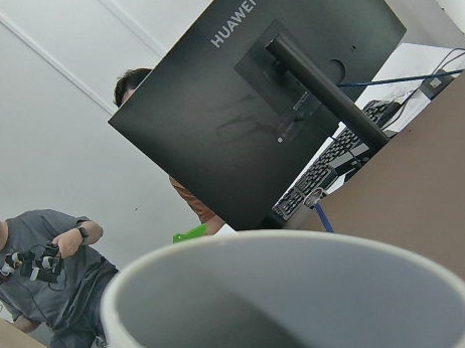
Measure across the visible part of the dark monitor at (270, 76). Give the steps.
Physical size: about 31.6 cm
Opposite edges: (200, 17), (334, 131)
Size in the image = sqrt((334 - 200)^2 + (131 - 17)^2) = 176 px
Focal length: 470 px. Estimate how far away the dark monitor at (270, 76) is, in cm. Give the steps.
Distance from the camera = focal length * physical size / size in the image = 470 * 31.6 / 176 = 84.4 cm
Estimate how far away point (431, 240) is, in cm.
49.6
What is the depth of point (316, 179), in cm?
109.2
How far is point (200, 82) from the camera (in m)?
0.786
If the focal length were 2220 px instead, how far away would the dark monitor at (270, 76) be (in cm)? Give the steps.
Distance from the camera = focal length * physical size / size in the image = 2220 * 31.6 / 176 = 398.6 cm
